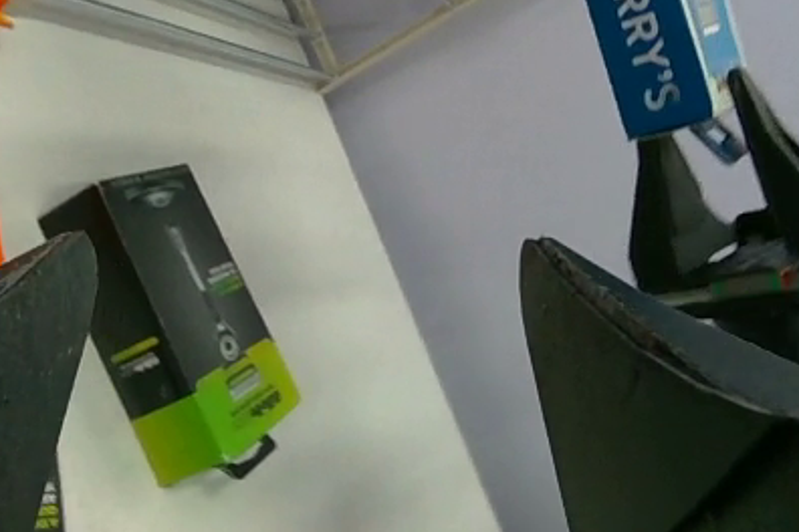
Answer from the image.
**Question:** In terms of width, is the black-and-lime pack at column 190, row 355 smaller than 50 mm? (Y/N)
**Answer:** N

**Question:** The camera is staying still. Which way should the black-and-lime pack at column 190, row 355 move so it's centred from side to side in the photo?
**Answer:** right

